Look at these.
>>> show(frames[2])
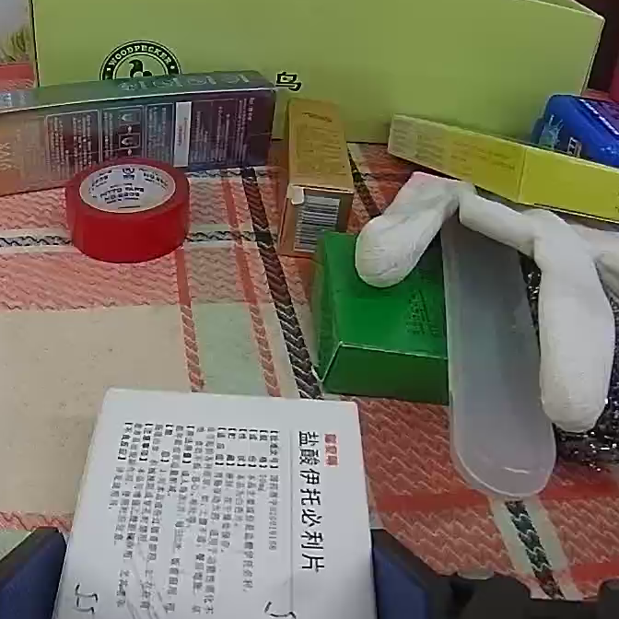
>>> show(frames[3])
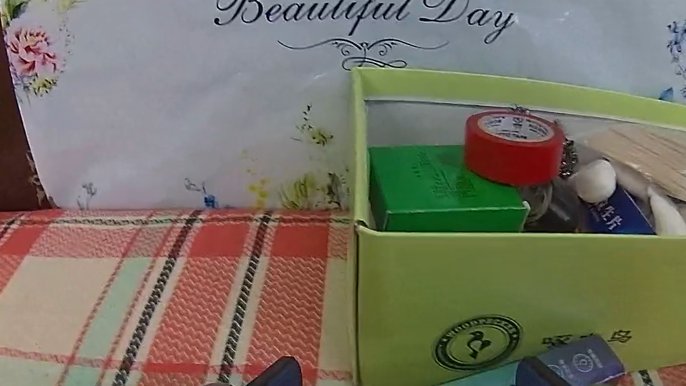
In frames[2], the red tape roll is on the left.
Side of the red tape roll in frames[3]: right.
